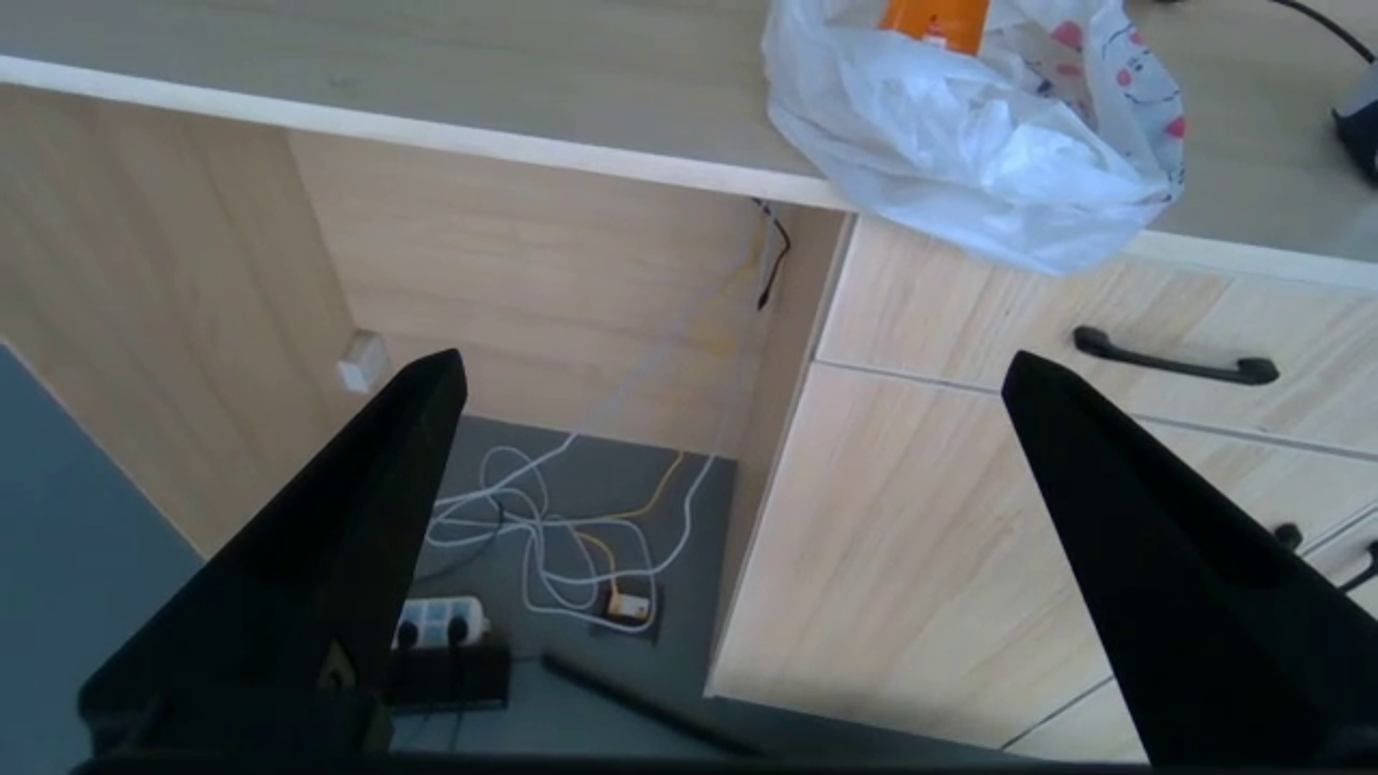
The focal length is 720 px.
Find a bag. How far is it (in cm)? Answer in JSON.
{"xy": [1006, 147], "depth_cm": 32.2}
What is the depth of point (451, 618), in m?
1.126
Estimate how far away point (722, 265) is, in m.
1.021
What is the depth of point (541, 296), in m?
1.123
